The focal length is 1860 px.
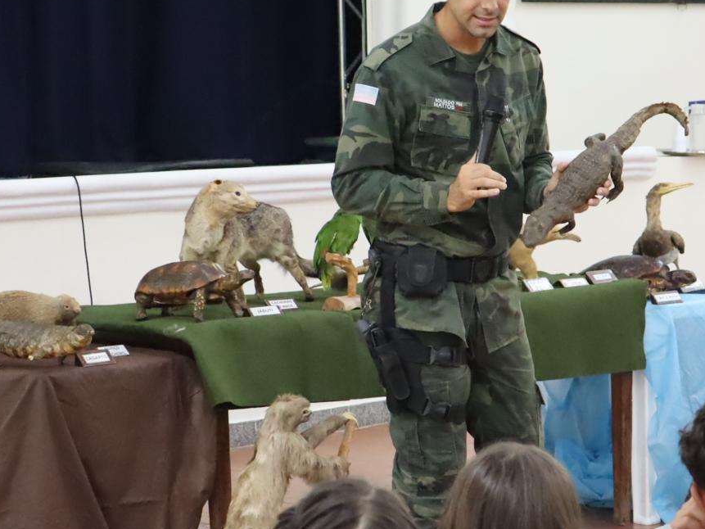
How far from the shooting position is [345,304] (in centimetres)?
514

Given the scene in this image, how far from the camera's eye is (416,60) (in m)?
4.41

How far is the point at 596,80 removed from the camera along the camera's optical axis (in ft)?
29.6

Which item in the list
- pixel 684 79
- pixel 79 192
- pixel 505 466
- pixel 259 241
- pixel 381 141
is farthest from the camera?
pixel 684 79

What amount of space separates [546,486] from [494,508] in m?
0.07

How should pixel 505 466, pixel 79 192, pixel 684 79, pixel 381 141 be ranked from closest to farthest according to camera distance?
pixel 505 466, pixel 381 141, pixel 79 192, pixel 684 79

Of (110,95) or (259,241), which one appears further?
(110,95)

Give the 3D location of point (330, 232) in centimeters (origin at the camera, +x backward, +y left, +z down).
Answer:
(-551, 7, -10)

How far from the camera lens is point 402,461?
447cm

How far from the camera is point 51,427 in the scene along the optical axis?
15.1ft

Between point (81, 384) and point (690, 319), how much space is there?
7.20 ft

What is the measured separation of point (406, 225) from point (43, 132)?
3.59 metres

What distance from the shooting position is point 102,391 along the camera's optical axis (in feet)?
15.4

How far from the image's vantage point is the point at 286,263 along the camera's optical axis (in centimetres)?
532

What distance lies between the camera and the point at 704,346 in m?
6.00

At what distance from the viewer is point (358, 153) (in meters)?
4.40

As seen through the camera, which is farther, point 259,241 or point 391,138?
point 259,241

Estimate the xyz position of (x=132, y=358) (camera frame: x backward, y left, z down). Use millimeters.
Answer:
(-4813, 568, 242)

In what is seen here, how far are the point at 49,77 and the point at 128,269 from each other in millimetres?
960

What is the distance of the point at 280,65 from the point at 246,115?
0.29 m

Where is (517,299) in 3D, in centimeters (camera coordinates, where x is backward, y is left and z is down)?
(-457, -41, 9)

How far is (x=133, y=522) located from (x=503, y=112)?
1.44 metres

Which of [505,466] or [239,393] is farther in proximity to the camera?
[239,393]
